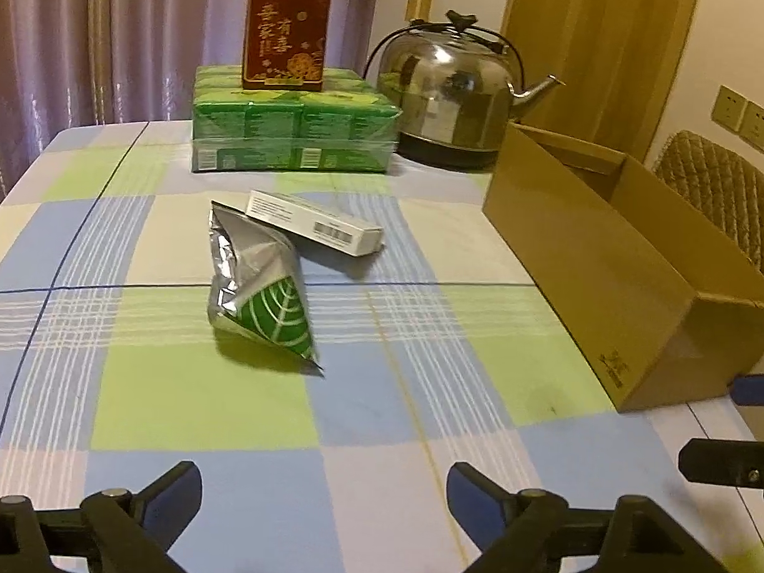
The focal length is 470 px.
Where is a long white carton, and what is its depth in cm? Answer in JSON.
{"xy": [315, 224], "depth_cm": 40.9}
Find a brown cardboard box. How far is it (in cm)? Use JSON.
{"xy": [640, 295], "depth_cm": 31.0}
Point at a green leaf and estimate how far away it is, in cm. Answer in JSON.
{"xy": [263, 297], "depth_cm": 32.8}
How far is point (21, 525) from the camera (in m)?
0.074
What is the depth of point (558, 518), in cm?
8.6
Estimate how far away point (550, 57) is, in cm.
68.5
